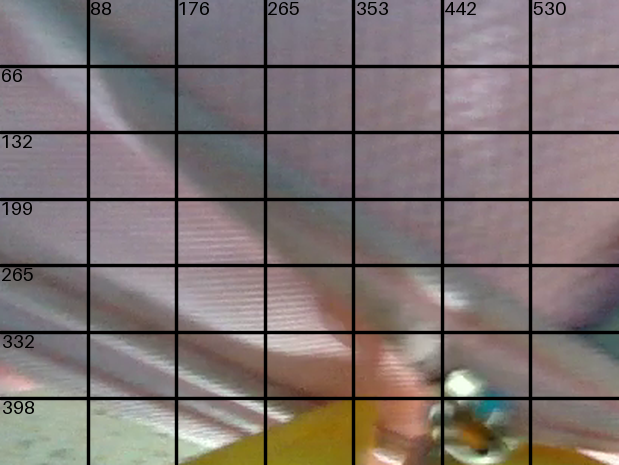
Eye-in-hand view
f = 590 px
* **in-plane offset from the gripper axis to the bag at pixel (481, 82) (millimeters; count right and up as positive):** [9, 56]
